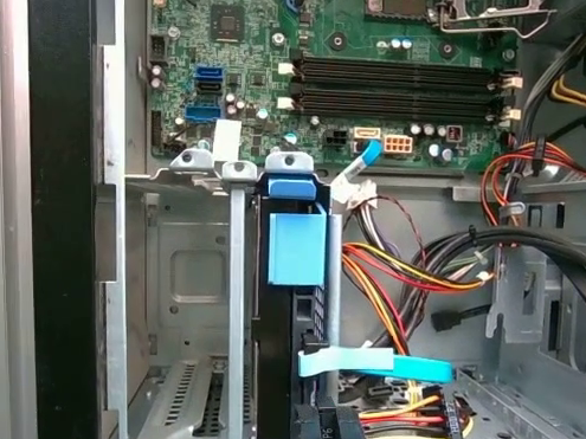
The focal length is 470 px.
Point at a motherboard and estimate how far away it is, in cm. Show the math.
Pixel: (326, 52)
Endpoints: (148, 65), (514, 65)
Span in pixels = 514 - 148 = 366 px
Physical span: about 24.2 cm
Depth = focal length * physical span / span in pixels = 470 * 24.2 / 366 = 31.1 cm
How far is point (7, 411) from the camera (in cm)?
31.9
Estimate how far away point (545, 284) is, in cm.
28.8
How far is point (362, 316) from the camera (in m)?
0.34
